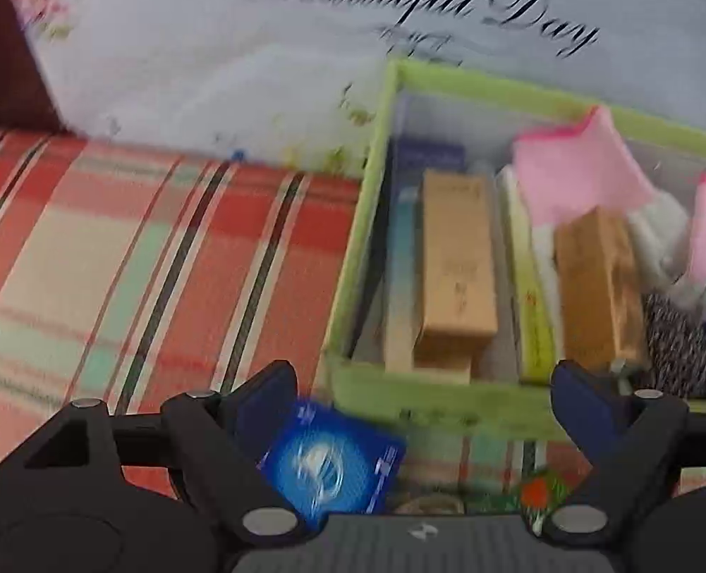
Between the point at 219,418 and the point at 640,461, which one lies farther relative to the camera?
the point at 219,418

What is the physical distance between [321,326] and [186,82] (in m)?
0.164

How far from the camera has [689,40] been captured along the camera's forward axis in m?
0.195

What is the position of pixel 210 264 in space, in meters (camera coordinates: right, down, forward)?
(-0.081, -0.011, 0.288)

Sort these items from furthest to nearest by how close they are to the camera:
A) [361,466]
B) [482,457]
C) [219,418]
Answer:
[482,457] > [361,466] > [219,418]

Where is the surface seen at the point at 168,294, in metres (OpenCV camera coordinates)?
(-0.103, 0.006, 0.278)

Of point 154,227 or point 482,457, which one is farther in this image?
point 154,227

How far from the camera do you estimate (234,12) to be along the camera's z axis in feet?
0.775

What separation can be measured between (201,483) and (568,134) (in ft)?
0.819

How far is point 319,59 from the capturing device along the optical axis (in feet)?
0.843

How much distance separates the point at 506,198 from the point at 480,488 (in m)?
0.150

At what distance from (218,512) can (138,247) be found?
10.09 inches

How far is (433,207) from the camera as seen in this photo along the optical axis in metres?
0.230

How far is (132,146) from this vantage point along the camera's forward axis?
0.335 metres

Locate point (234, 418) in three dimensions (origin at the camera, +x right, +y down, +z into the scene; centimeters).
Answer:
(-2.5, 2.7, 10.5)

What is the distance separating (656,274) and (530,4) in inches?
5.83

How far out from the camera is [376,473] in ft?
0.730

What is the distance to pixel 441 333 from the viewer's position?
204mm

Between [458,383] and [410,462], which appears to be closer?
[458,383]

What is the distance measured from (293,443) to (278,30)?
0.201 meters

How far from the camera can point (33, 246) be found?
0.290 metres

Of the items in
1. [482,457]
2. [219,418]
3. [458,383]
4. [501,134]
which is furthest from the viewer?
[501,134]

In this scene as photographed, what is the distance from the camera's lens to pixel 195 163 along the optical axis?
329 millimetres
